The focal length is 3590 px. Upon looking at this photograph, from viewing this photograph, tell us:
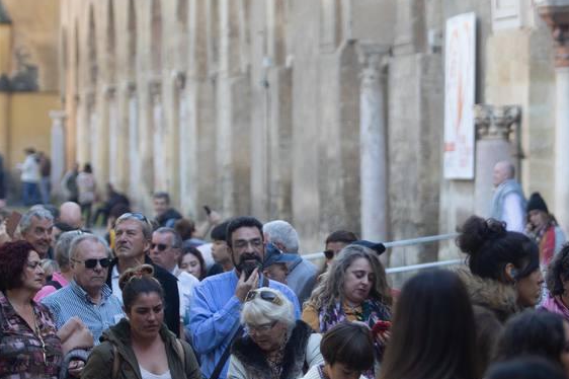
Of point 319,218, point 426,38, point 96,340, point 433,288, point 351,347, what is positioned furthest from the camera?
point 319,218

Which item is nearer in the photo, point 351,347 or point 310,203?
point 351,347

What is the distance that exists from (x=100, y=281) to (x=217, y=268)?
186 inches

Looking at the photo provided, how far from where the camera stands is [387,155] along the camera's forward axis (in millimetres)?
39229

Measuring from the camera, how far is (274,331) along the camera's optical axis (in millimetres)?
13672

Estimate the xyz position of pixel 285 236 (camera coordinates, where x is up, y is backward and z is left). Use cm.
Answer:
(-23, -1747, 0)

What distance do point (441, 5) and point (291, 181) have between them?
47.2ft

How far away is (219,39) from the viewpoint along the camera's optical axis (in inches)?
2213

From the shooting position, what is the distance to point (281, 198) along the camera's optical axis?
159 feet

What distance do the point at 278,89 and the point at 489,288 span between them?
3504 cm

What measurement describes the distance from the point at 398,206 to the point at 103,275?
69.9 feet

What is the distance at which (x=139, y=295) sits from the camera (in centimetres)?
1333

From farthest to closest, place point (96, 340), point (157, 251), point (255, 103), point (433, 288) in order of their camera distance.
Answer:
point (255, 103) > point (157, 251) > point (96, 340) > point (433, 288)

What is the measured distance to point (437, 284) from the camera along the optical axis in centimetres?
825

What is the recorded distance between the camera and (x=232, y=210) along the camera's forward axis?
2164 inches

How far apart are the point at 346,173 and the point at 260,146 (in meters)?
10.1

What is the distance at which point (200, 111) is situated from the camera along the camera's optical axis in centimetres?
5913

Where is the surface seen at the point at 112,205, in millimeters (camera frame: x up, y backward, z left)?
(-187, -42728, 2036)

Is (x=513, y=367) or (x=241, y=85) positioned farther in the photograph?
(x=241, y=85)

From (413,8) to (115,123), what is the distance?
139 feet

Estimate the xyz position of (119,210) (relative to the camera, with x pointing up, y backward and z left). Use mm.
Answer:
(-216, -37346, 1706)

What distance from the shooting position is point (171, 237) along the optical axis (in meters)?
18.9

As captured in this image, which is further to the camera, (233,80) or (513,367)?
(233,80)
